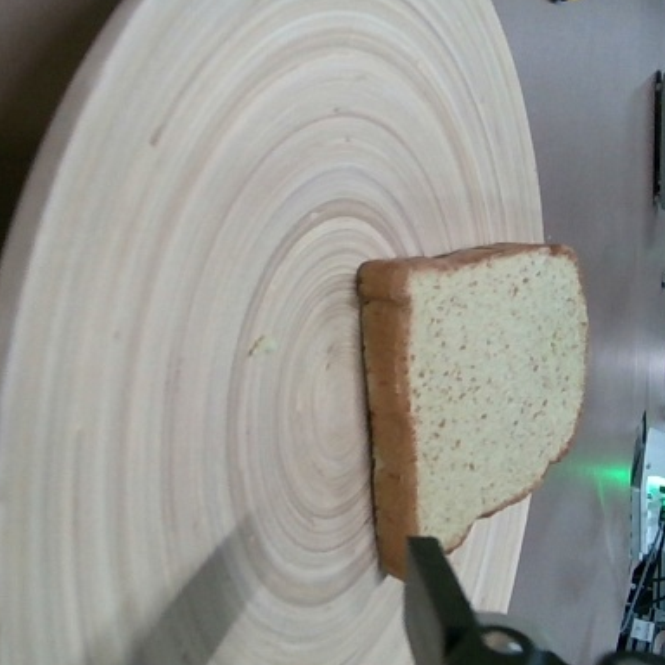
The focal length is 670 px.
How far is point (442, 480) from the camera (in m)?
0.228
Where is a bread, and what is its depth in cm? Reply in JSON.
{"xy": [473, 335], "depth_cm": 23.7}
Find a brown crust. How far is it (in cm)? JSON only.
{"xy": [381, 279], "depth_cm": 20.6}
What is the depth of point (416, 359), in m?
0.212
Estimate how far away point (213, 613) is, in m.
0.153
